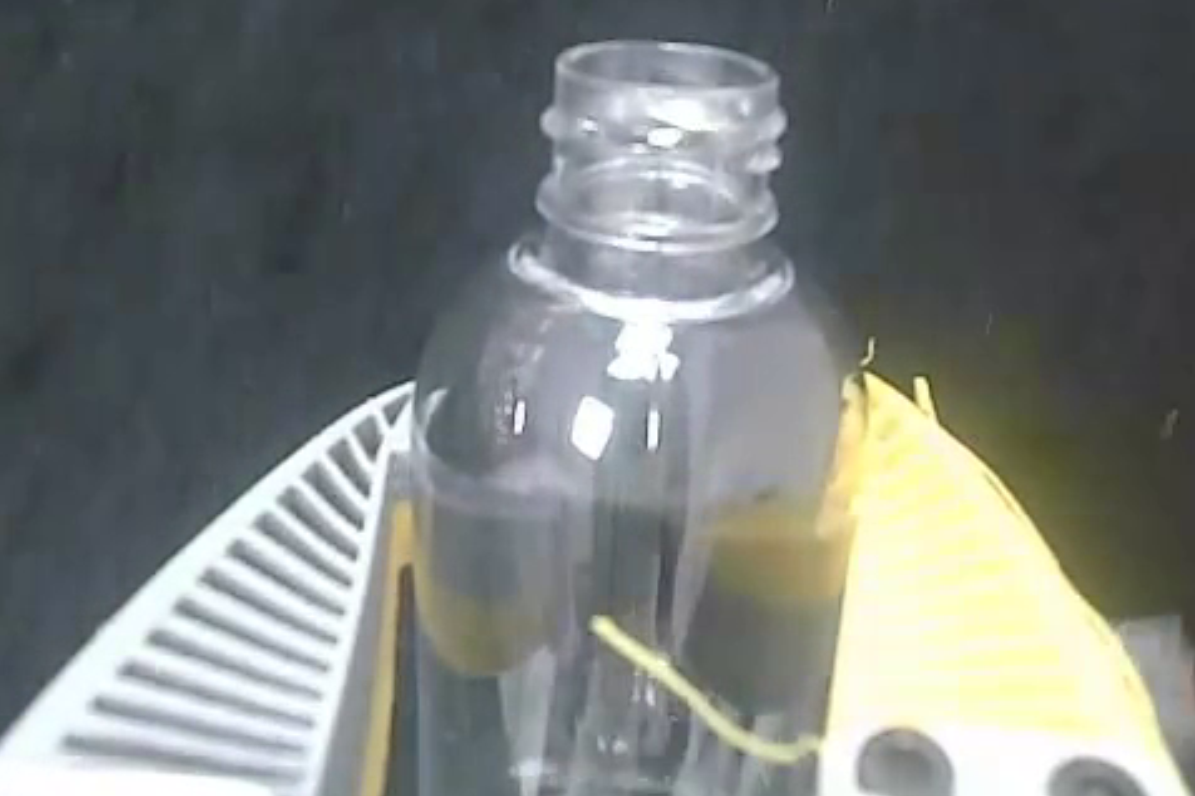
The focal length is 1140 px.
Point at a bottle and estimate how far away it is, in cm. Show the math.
Position in the image: (633, 392)
Edges: (415, 458), (834, 458)
Size in the image = 834 - 415 = 419 px
Real size: about 3.9 cm
Depth = focal length * real size / size in the image = 1140 * 3.9 / 419 = 10.6 cm
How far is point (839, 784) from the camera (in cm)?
7.5
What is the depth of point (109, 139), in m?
0.18
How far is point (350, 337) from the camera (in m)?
0.17
